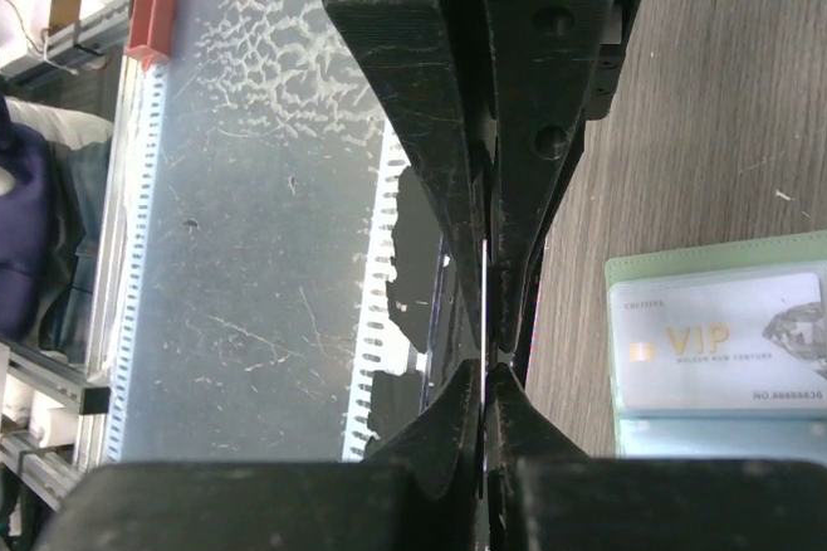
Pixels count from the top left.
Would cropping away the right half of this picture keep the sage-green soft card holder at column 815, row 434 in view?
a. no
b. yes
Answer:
a
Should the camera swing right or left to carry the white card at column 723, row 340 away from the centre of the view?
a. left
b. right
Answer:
a
